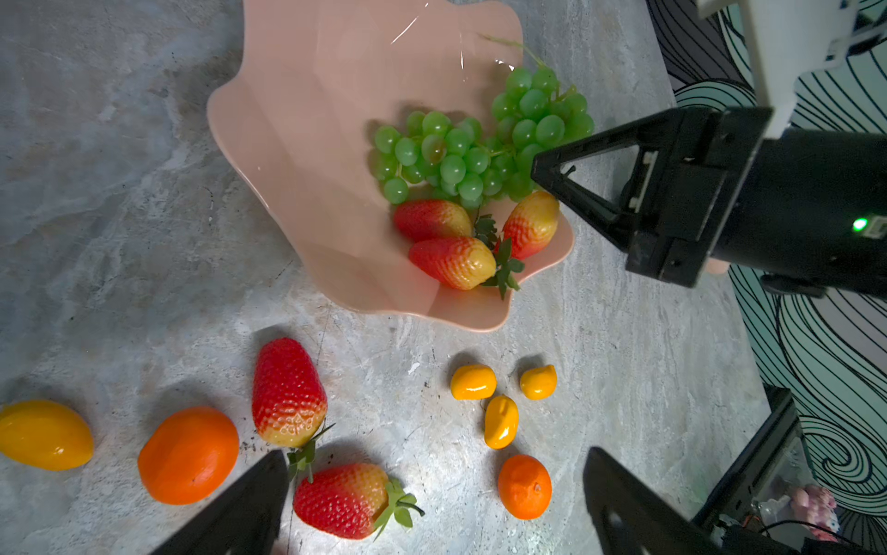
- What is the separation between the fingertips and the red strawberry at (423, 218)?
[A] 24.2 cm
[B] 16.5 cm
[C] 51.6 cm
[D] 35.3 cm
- B
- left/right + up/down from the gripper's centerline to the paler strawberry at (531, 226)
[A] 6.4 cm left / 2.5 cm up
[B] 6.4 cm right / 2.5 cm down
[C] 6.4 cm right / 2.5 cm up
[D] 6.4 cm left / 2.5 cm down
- C
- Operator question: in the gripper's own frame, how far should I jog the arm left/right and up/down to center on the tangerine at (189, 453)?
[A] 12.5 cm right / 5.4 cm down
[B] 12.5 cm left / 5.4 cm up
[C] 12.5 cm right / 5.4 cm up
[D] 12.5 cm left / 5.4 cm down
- D
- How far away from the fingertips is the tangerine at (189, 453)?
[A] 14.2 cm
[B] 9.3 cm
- A
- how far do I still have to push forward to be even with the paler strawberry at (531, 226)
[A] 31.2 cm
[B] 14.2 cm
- B
